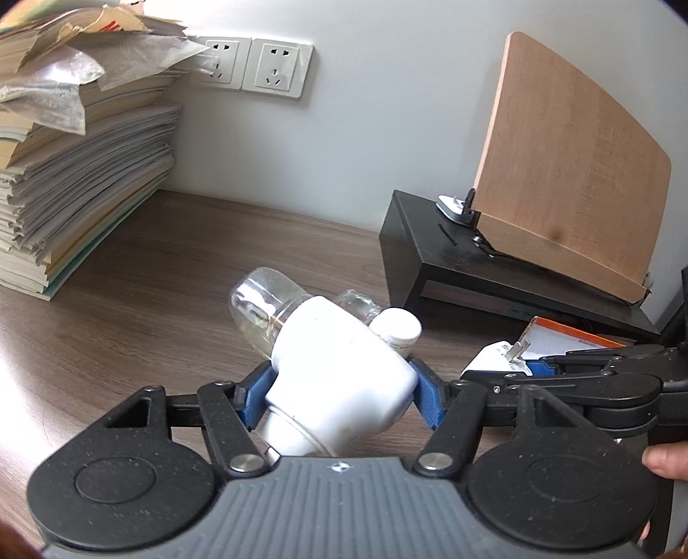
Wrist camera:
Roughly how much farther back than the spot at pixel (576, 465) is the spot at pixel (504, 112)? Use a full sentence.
The distance from the camera to the spot at pixel (504, 112) minus the distance to the spot at pixel (576, 465) comes out to 228 mm.
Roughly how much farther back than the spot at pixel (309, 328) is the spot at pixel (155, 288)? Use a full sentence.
The distance from the camera to the spot at pixel (155, 288) minus the distance to the spot at pixel (309, 328) comes out to 147 mm.
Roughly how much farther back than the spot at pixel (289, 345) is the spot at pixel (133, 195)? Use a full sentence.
The distance from the camera to the spot at pixel (133, 195) minus the distance to the spot at pixel (289, 345) comes out to 216 mm.
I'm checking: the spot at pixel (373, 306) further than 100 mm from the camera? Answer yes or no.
yes
